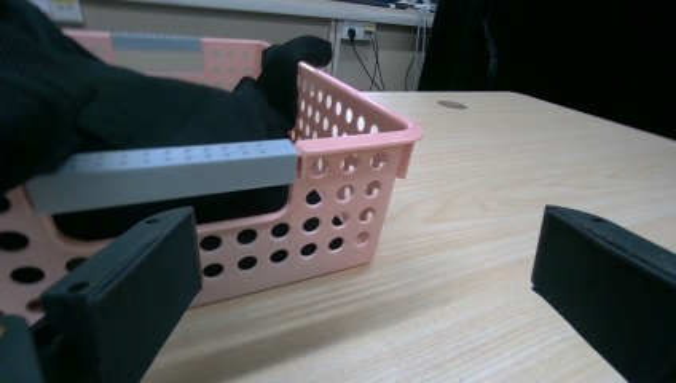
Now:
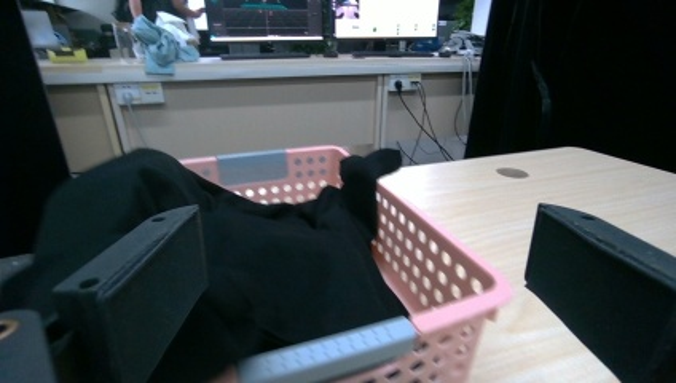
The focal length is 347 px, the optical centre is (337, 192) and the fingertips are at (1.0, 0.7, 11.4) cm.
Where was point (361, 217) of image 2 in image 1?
[280, 108]
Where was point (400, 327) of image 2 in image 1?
[279, 146]
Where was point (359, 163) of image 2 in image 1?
[282, 48]
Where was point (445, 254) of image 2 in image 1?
[360, 119]
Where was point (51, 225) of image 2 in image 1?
out of view
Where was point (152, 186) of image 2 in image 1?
out of view
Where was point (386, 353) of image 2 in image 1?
[261, 172]
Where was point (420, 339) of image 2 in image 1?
[305, 161]
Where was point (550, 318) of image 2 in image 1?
[472, 212]
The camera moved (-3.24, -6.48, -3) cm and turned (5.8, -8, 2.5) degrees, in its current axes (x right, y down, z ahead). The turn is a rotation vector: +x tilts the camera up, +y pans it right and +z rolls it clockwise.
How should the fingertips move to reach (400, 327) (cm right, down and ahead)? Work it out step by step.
Match in image 1: (279, 146)
Lens distortion: small
Corrected for the turn = (279, 146) rotated by (-5.8, 8, -2.5) degrees = (327, 183)
Shift in y = 183 − 327 = -144 px
Pixels from centre = 183 − 192 = -9 px
Depth = (focal length × move down − pixels from centre × move ahead) / shift = (347 × (-6.48) − (-9) × (-3)) / (-144) = (-2248.56 − 27) / (-144) = -2275.56 / (-144) = 15.8 cm
Right of the camera = (x − centre x) × depth / focal length = (400 − 337) × 15.8 / 347 = 2.9 cm
Down from the camera = (y − centre y) × depth / focal length = (327 − 192) × 15.8 / 347 = 6.1 cm
Offset = (right, down, depth) − fingertips = (2.9, 6.1, 15.8) − (1.0, 0.7, 11.4) = (1.9, 5.4, 4.4) cm
Is that point where the fingertips would close? no
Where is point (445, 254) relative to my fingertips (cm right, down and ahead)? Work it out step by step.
Match in image 1: (360, 119)
Lens distortion: small
Corrected for the turn = (360, 119) rotated by (-5.8, 8, -2.5) degrees = (406, 152)
Shift in y = 152 − 254 = -102 px
Pixels from centre = 152 − 192 = -40 px
Depth = (focal length × move down − pixels from centre × move ahead) / shift = (347 × (-6.48) − (-40) × (-3)) / (-102) = (-2248.56 − 120) / (-102) = -2368.56 / (-102) = 23.2 cm
Right of the camera = (x − centre x) × depth / focal length = (445 − 337) × 23.2 / 347 = 7.2 cm
Down from the camera = (y − centre y) × depth / focal length = (254 − 192) × 23.2 / 347 = 4.1 cm
Offset = (right, down, depth) − fingertips = (7.2, 4.1, 23.2) − (1.0, 0.7, 11.4) = (6.2, 3.4, 11.8) cm
Is that point where the fingertips would close? no
